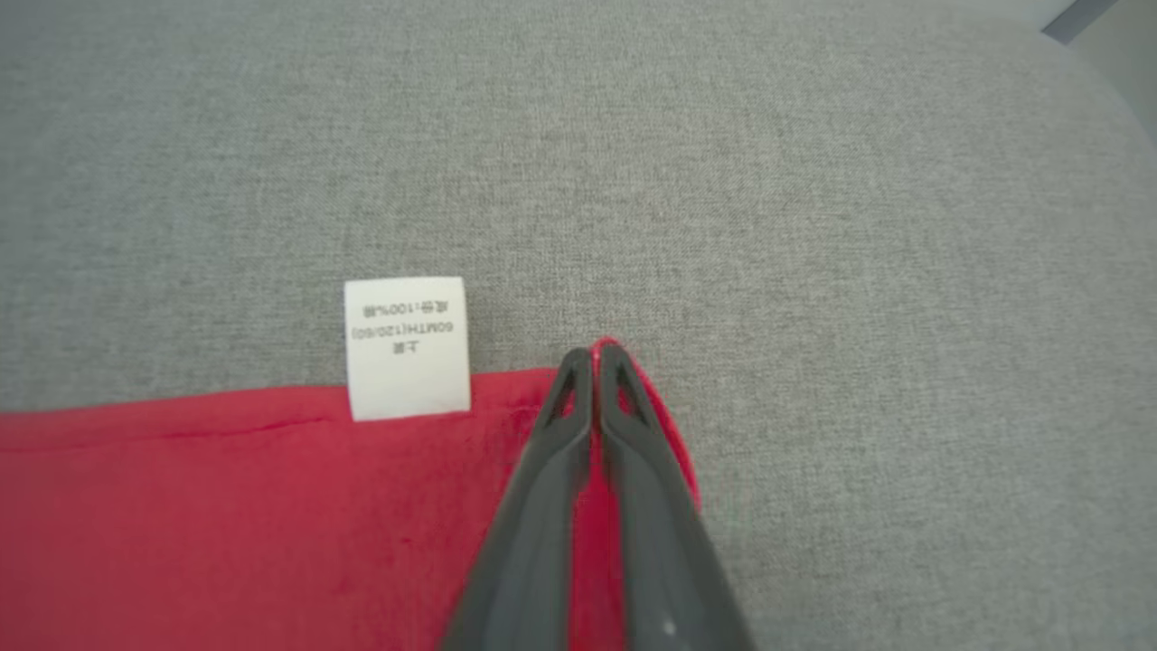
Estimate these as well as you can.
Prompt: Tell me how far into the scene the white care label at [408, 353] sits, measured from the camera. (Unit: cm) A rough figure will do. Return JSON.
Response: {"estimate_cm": 10}

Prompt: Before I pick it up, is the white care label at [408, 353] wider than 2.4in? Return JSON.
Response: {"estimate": false}

